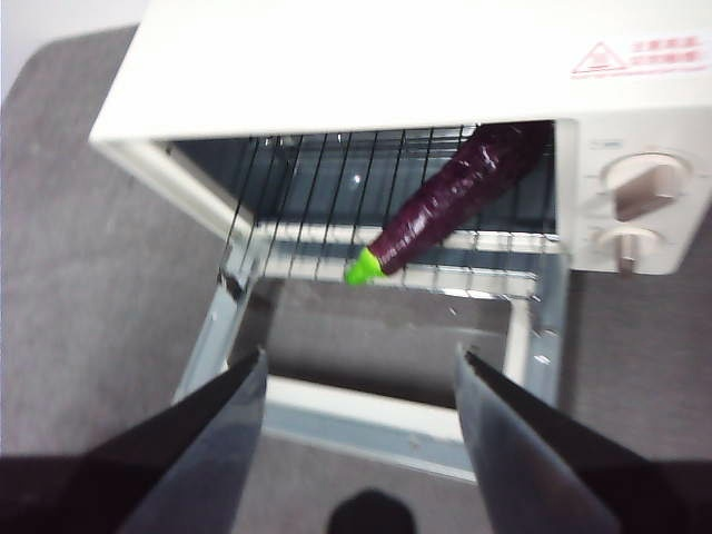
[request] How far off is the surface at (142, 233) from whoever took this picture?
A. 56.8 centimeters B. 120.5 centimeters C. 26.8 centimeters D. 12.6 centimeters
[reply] A
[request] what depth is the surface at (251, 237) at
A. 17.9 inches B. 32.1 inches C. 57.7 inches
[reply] A
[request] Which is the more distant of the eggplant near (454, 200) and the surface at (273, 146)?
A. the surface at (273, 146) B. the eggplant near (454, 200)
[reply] A
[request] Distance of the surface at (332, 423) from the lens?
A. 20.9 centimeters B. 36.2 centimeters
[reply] B
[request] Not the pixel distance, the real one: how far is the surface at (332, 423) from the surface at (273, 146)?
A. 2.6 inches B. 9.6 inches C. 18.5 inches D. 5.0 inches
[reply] B
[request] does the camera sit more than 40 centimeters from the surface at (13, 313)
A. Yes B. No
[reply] A
